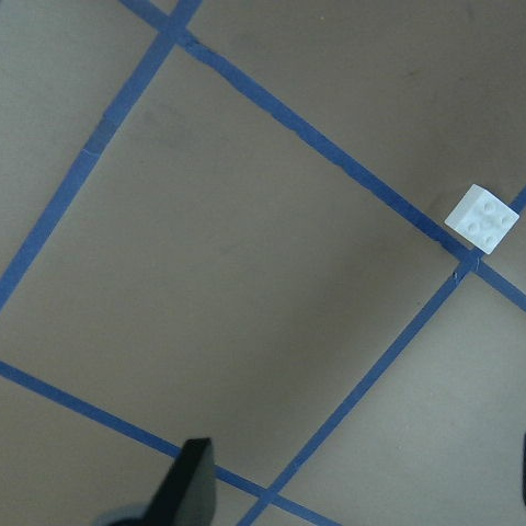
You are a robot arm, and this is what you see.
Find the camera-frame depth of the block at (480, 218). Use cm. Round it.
32 centimeters
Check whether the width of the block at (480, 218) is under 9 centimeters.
yes
